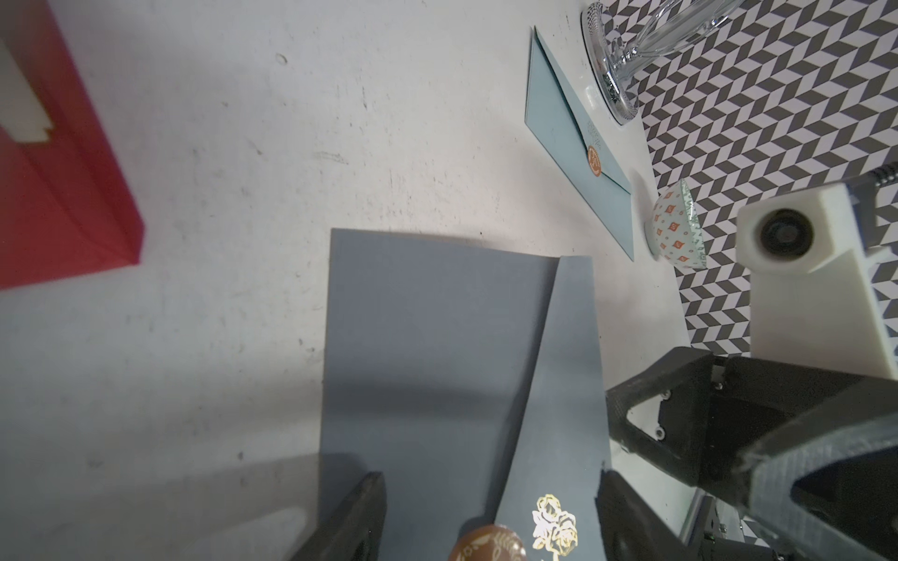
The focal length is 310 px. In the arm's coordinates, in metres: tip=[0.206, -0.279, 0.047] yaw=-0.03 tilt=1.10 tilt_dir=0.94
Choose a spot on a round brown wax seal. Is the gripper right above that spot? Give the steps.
Round brown wax seal: at (485, 545)
Going straight down, the gripper lands at: (422, 471)
Gap right in the picture ≈ 0.012 m
Gap up in the picture ≈ -0.020 m
Picture right, in the arm's axes = (cos(yaw), sin(yaw)) = (cos(-0.03), sin(-0.03)) = (1.000, -0.030)
Picture up, in the arm's axes = (-sin(yaw), cos(yaw)) = (0.030, 1.000)
Move = gap right × picture right + gap up × picture up = 0.012 × (1.000, -0.030) + (-0.020) × (0.030, 1.000) = (0.011, -0.020) m
New position = tip + move = (0.206, -0.279) + (0.011, -0.020) = (0.217, -0.299) m
Distance to move = √(0.011² + (-0.020)²) = 0.023 m
Lined up (within 0.02 m)? 0.023 ≥ 0.02, so no
